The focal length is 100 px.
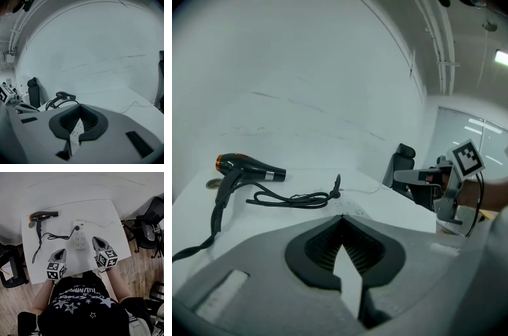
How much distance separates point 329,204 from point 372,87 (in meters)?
0.77

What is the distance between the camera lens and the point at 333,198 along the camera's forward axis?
302mm

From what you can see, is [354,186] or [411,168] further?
[411,168]

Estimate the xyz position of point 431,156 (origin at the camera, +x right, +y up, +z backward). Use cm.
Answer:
(197.4, 24.7, -165.5)

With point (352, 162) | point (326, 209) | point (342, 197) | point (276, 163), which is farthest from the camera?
point (352, 162)

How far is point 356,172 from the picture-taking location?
2.328 feet

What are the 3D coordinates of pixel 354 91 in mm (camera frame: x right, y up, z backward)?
(80, 455, -502)

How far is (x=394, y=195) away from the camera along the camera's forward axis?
479 mm

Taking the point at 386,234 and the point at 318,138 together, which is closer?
the point at 386,234

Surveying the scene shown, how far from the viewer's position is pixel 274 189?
29.7 cm

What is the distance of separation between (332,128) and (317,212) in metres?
0.43

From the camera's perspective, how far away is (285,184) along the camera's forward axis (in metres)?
0.34

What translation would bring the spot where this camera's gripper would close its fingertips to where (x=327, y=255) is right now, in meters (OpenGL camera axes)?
(-0.026, -0.030, 0.034)

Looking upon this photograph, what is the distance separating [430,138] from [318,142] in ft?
7.97

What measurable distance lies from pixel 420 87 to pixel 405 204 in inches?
80.29

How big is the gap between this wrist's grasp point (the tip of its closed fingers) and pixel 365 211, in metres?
0.23

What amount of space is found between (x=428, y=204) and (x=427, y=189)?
0.04m

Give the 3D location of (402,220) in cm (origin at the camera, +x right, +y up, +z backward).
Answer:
(22.2, -19.1, -29.2)

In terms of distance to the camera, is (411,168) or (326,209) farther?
(411,168)

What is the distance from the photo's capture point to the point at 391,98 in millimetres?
739

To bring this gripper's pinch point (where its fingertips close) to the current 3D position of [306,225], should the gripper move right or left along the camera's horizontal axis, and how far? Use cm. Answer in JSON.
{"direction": "left", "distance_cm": 4.4}

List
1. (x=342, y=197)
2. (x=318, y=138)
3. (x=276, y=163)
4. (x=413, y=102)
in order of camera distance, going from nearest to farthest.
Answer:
1. (x=342, y=197)
2. (x=276, y=163)
3. (x=318, y=138)
4. (x=413, y=102)

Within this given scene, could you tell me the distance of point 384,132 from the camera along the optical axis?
2.782 feet

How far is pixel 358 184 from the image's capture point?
519mm

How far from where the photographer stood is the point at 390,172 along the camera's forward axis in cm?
125.9

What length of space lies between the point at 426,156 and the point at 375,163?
1745mm

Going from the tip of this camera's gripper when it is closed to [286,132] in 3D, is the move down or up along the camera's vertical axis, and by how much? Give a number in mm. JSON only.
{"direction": "up", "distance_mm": 205}
